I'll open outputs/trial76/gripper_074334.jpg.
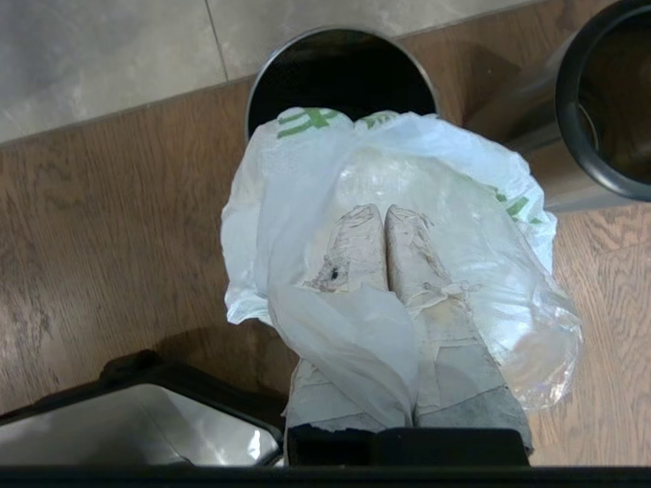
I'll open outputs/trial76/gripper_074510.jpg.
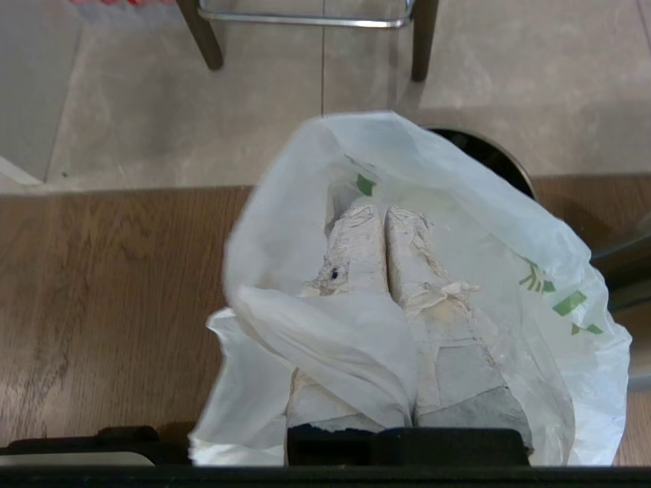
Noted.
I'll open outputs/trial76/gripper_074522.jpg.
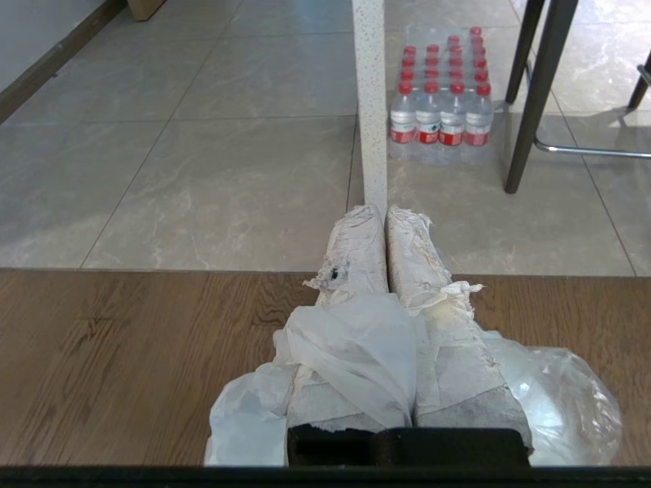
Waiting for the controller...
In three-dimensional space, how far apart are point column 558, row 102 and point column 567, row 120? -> Estimated: 3.8 in.
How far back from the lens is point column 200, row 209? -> Roughly 45.1 in.
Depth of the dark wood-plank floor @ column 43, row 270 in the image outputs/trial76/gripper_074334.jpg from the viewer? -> That's 30.1 in.
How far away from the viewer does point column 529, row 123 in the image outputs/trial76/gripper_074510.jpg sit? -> That's 30.5 in.
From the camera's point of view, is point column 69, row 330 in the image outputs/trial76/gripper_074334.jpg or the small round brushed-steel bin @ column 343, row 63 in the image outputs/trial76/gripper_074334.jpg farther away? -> I'd go with point column 69, row 330 in the image outputs/trial76/gripper_074334.jpg.
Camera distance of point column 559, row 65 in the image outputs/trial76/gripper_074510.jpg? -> Around 31.9 in.
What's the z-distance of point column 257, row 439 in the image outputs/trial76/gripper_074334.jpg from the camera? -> It's about 21.3 in away.
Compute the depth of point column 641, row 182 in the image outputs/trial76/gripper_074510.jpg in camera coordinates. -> Looks like 28.3 in.
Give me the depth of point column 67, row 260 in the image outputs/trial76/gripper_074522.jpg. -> I'd say 42.0 in.
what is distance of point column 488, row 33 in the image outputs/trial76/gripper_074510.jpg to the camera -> Point column 488, row 33 in the image outputs/trial76/gripper_074510.jpg sits about 33.5 in away.
